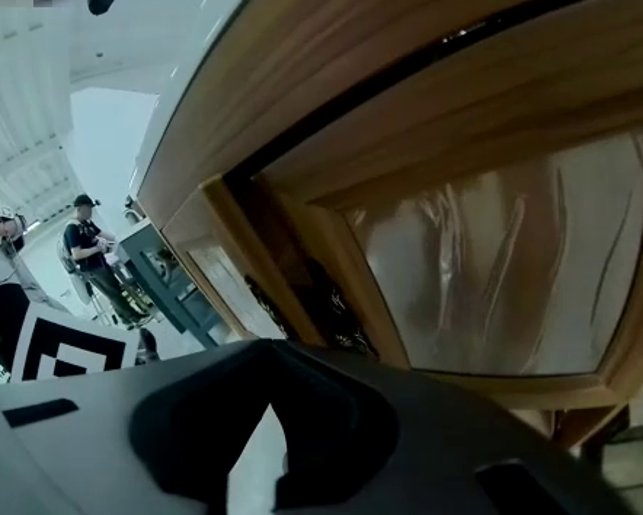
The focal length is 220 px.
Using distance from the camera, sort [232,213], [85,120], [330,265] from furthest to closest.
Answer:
[85,120], [330,265], [232,213]

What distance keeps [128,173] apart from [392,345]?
12.168ft

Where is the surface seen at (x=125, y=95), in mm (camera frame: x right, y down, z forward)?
(-3320, -2857, 2255)

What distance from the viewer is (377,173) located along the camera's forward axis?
0.110m

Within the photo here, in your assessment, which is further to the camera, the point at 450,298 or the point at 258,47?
the point at 450,298

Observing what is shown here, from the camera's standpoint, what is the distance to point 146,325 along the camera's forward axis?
1811mm

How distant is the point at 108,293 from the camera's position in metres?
1.740

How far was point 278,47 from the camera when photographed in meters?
0.078

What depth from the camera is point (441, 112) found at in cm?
7.7

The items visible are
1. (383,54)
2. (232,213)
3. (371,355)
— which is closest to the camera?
(383,54)

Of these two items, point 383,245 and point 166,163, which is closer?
point 383,245

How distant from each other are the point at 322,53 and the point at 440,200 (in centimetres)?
9.0

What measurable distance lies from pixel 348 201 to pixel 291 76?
0.076 m

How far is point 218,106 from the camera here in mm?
114

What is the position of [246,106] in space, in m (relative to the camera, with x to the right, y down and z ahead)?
(-0.042, -0.090, 0.107)

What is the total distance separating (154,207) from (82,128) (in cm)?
377.0

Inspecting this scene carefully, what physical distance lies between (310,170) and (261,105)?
0.158ft

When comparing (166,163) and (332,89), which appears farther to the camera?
(166,163)

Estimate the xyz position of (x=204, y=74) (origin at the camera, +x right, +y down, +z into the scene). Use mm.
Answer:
(-71, -119, 100)

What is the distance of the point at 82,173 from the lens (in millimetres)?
1664

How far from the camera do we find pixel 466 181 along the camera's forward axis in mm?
95

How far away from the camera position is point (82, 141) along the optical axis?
5.358 feet

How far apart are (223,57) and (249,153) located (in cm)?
6.3
